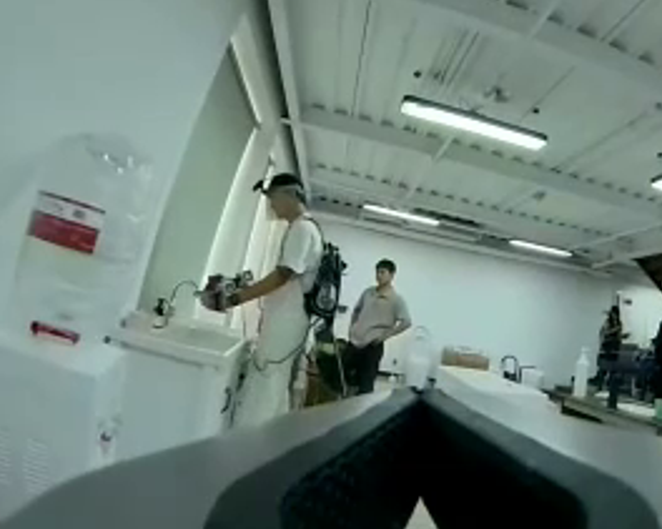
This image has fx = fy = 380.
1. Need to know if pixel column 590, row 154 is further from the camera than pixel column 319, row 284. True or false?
True
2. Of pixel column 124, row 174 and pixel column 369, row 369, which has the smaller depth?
Pixel column 124, row 174
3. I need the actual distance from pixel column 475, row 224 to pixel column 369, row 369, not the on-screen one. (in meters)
2.52 meters
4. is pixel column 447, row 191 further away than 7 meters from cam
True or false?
False
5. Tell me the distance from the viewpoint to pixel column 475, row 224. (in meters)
4.85 meters
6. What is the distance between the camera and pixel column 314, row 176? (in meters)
4.99 meters
